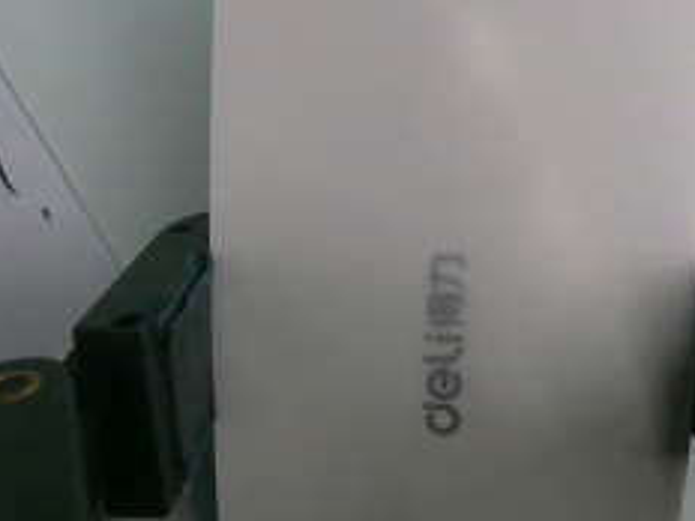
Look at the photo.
How long would a straight line from the eraser near [471, 220] to point [528, 223] be?
-> 0.7 centimeters
whats closer to the camera point [67, 115] or point [130, 363]
(1) point [67, 115]
(2) point [130, 363]
-> (2) point [130, 363]
Report the depth value at the eraser near [471, 220].
(1) 8.3 centimeters
(2) 0.8 centimeters
(3) 3.8 centimeters
(4) 1.7 centimeters
-> (1) 8.3 centimeters
Between point [274, 232] and point [366, 82], what's the distance?
(1) 2.3 centimeters
(2) 4.6 centimeters
-> (1) 2.3 centimeters
Along the viewing direction, how far away is point [528, 223]?
(1) 8.2 centimeters
(2) 4.5 centimeters
-> (1) 8.2 centimeters
Kindly provide the distance between point [67, 115] and point [130, 363].
(1) 6.1 centimeters
(2) 11.5 centimeters
-> (1) 6.1 centimeters
